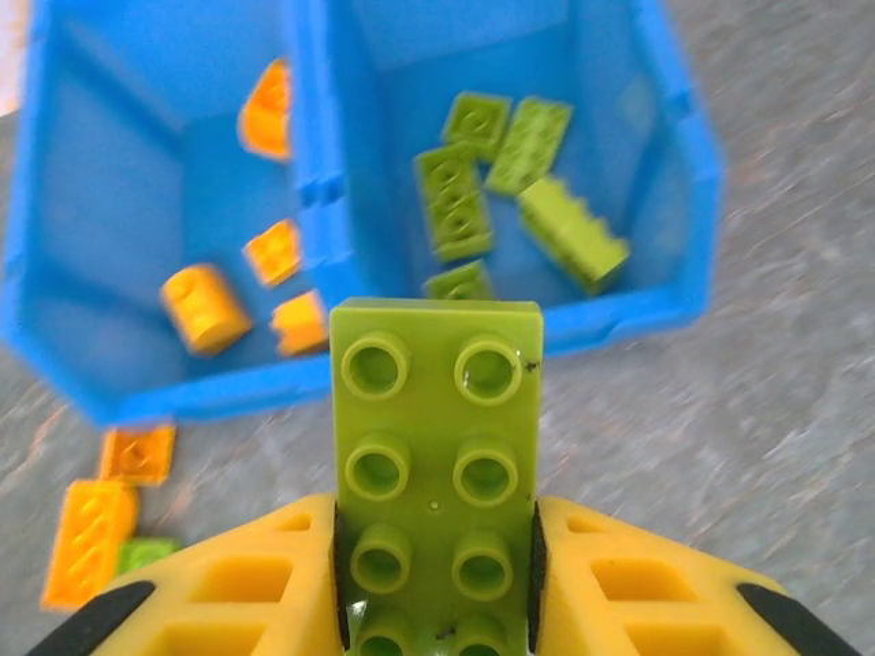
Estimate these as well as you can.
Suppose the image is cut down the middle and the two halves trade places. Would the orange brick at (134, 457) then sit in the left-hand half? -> no
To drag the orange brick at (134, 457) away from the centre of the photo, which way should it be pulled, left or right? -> left
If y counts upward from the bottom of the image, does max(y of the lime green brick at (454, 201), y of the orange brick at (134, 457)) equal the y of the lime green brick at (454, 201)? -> yes
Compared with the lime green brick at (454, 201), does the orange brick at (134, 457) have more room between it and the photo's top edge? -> yes
